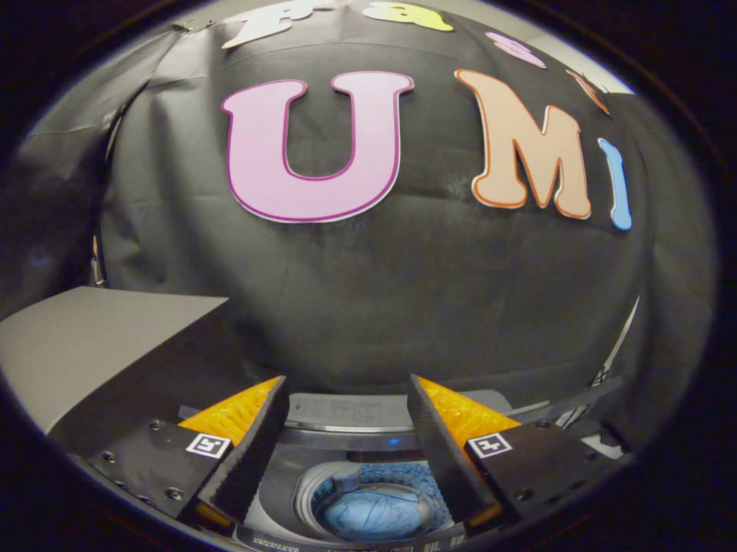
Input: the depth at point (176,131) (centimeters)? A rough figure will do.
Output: 28 cm
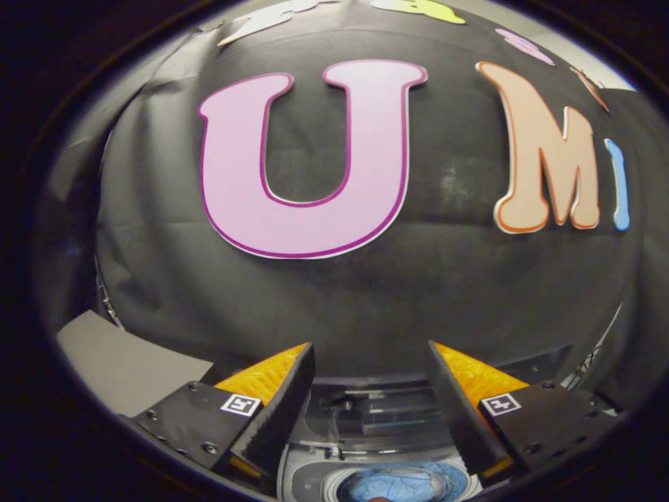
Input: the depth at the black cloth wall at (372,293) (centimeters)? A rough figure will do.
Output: 28 cm
